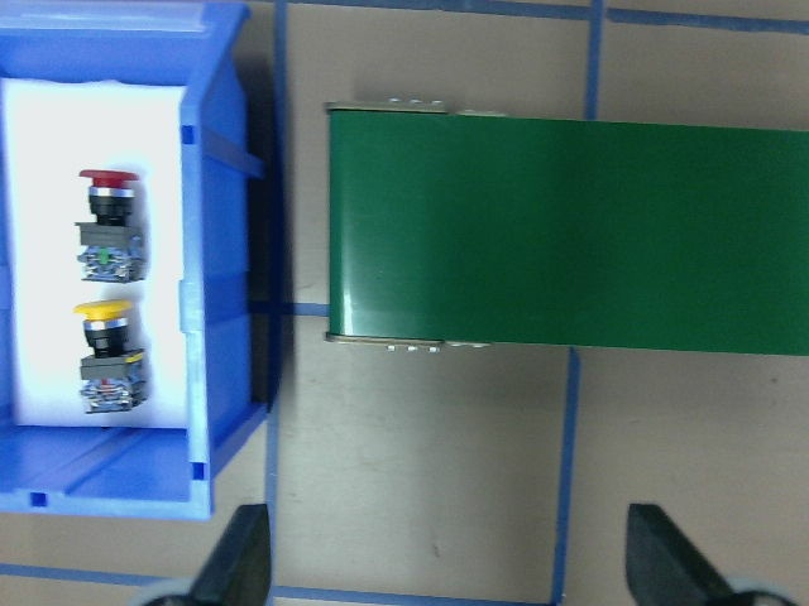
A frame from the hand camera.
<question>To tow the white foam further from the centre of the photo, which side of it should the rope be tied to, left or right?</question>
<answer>Left</answer>
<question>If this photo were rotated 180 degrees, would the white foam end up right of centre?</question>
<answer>Yes</answer>
